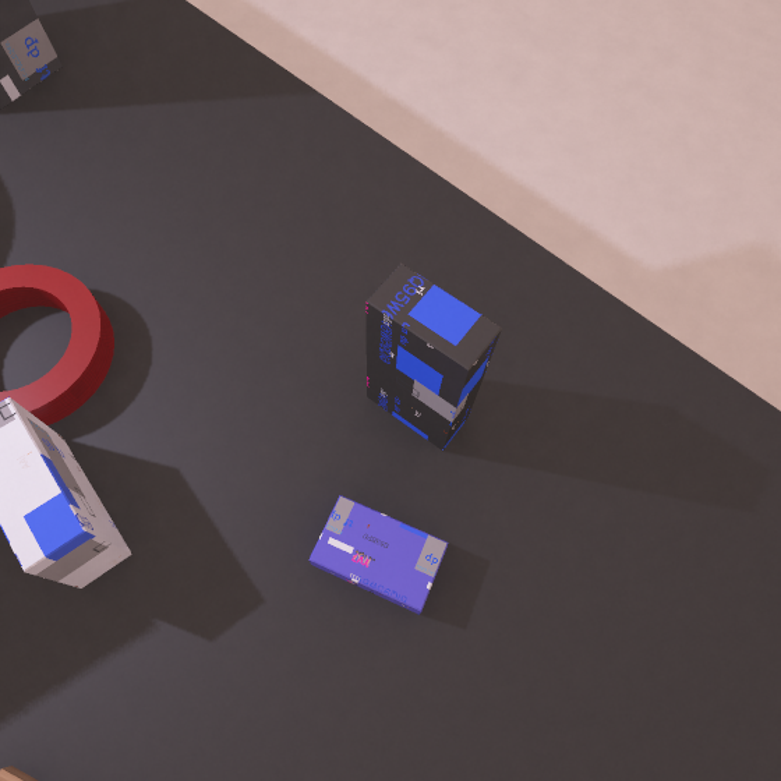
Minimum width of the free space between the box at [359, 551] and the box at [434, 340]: 5.6 cm
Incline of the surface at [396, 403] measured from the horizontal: 90 degrees
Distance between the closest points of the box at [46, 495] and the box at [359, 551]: 10.6 cm
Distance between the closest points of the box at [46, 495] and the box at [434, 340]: 17.0 cm
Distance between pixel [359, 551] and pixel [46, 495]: 16.4 cm
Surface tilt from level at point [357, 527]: 0 degrees
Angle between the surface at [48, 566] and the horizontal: 90 degrees
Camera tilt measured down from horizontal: 66 degrees
